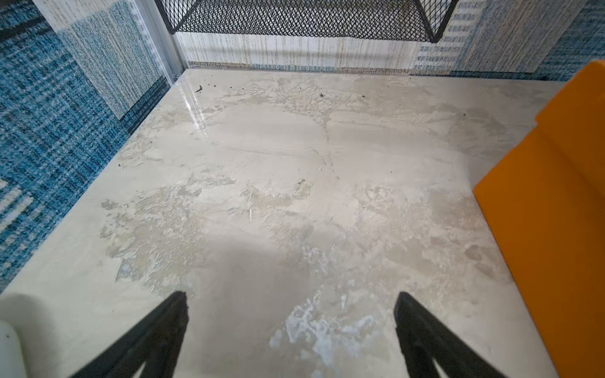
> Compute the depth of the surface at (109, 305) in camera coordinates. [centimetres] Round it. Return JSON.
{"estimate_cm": 16}
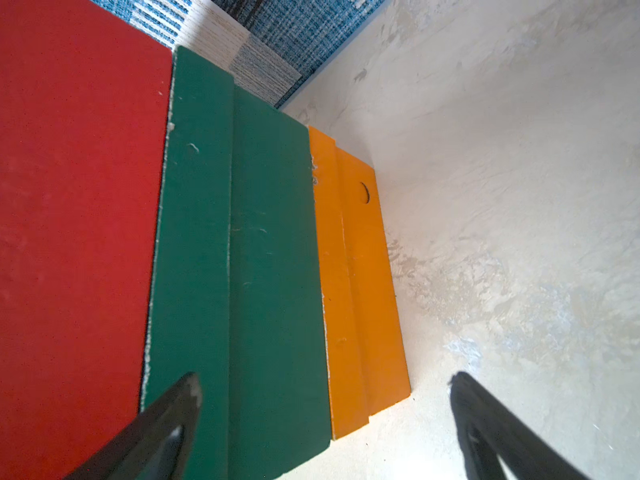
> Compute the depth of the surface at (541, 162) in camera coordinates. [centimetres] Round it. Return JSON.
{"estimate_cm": 22}
